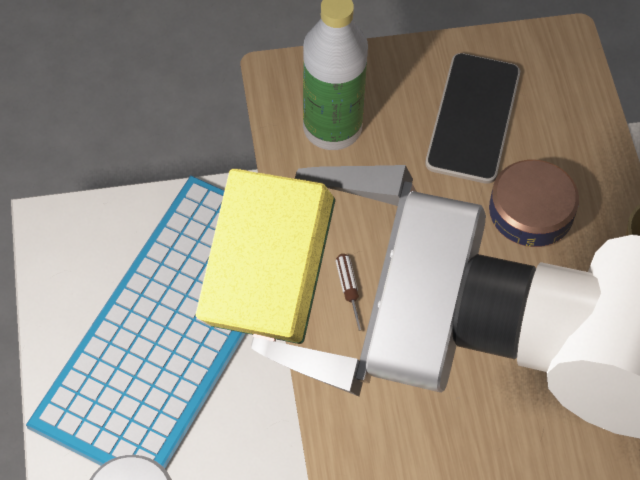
<question>What's the end-to-end length of the sponge? I need it in m.</question>
<answer>0.11 metres, roughly.</answer>
<question>Determine the distance from the keyboard at 145,347 to the phone at 473,118. I need it in m.</question>
<answer>Best guess: 0.42 metres.</answer>
<question>Find the true width of the phone. I need it in m.</question>
<answer>It measures about 0.07 metres.</answer>
<question>Not the length, the width: how wide is the sponge? I need it in m.</question>
<answer>My estimate is 0.07 metres.</answer>
